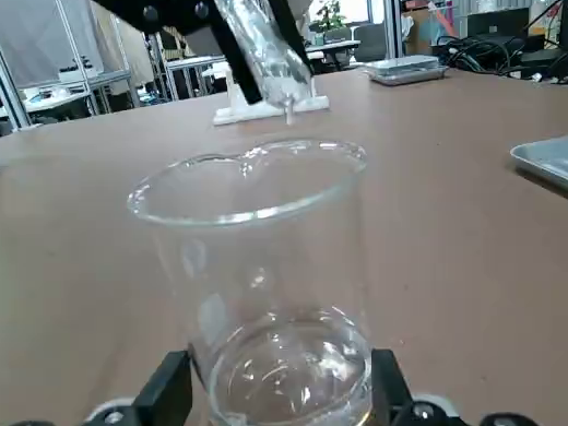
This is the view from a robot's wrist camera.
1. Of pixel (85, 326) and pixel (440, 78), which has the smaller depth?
Pixel (85, 326)
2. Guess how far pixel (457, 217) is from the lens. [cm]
29.6 cm
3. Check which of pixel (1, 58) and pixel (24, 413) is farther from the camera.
Pixel (1, 58)
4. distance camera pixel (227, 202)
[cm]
14.8 cm
